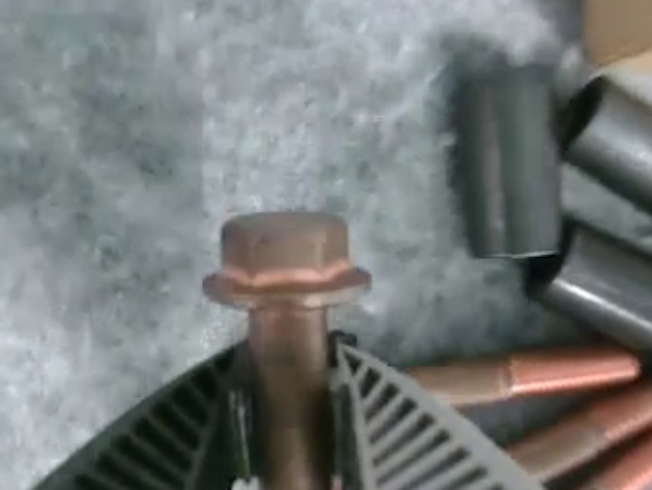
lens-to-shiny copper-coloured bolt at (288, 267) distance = 111 millimeters
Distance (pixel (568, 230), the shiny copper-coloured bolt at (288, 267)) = 73 millimeters
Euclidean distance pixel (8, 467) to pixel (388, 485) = 90 millimeters
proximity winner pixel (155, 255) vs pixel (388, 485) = Pixel (388, 485)
